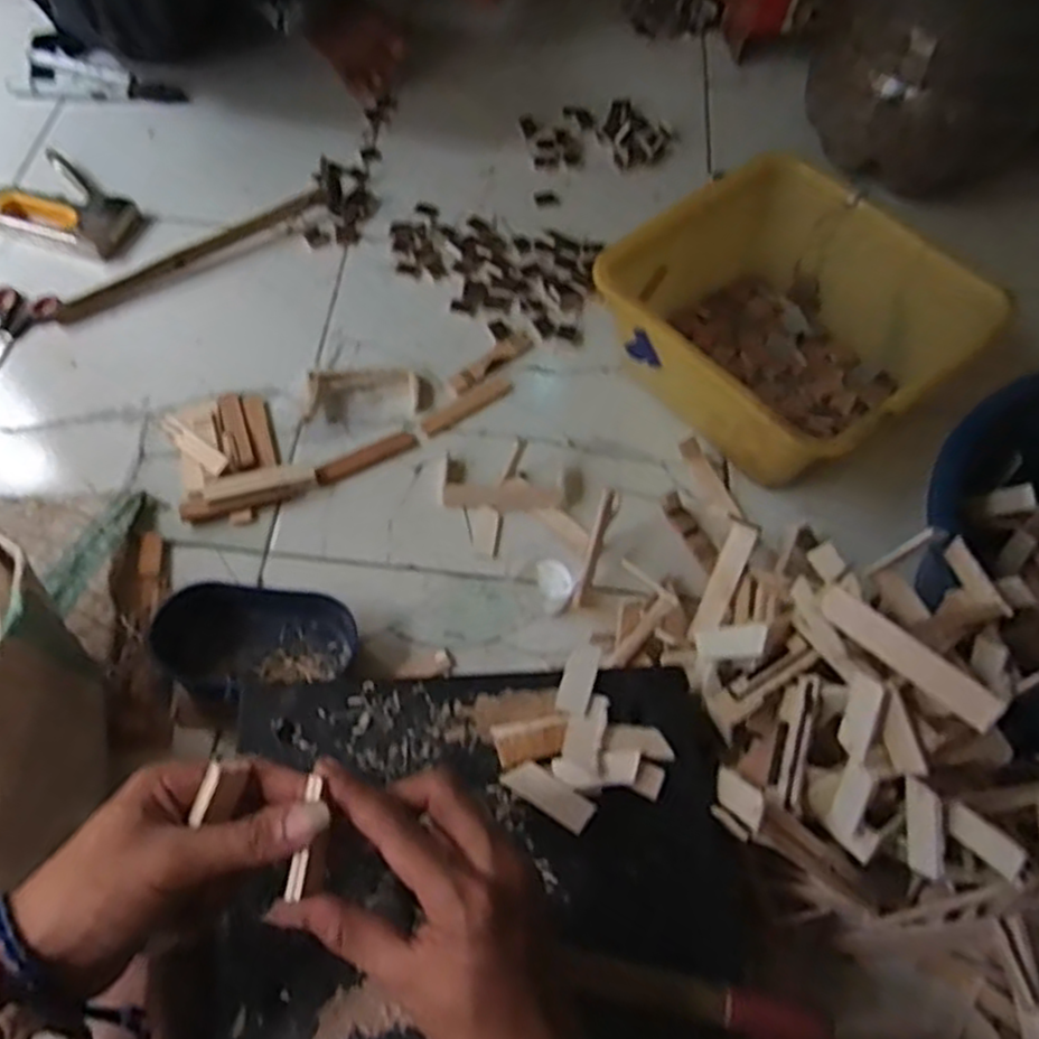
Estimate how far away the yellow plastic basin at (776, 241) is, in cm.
74.5
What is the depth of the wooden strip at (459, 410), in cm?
79.0
